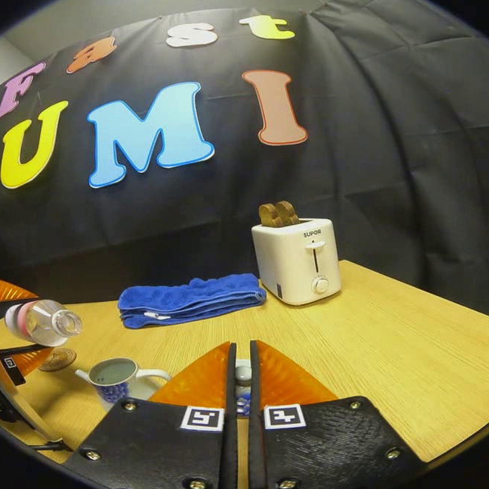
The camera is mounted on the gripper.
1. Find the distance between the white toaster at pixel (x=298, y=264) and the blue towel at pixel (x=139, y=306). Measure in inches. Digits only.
13.9
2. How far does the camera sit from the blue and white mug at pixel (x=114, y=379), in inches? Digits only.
6.7
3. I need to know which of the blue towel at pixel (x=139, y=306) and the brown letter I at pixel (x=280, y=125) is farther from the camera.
brown letter I
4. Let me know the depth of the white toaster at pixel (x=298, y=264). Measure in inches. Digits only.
16.4
